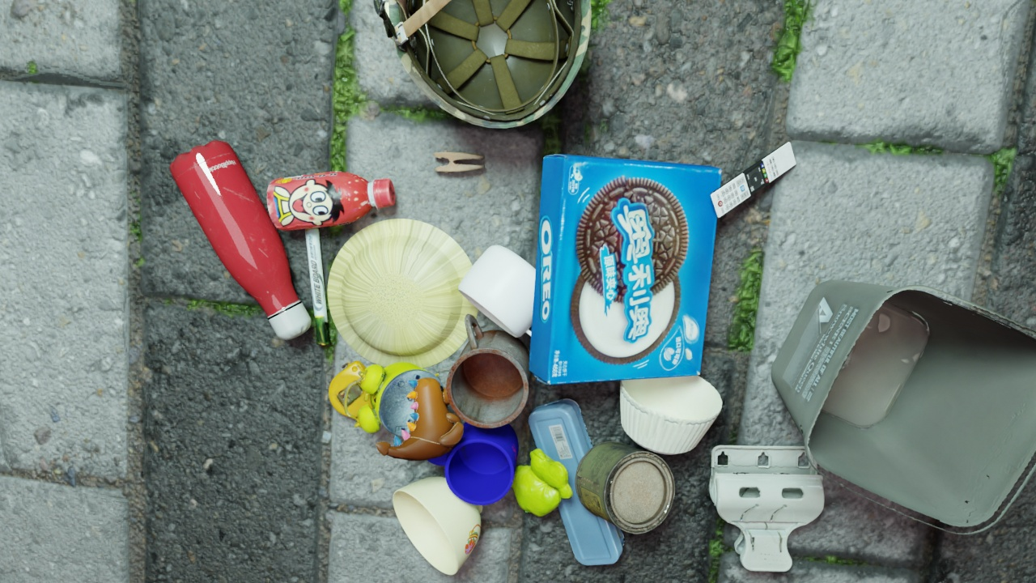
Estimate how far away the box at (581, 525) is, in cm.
91.1
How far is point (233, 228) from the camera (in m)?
0.825
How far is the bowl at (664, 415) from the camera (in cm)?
84.6
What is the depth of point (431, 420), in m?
0.780
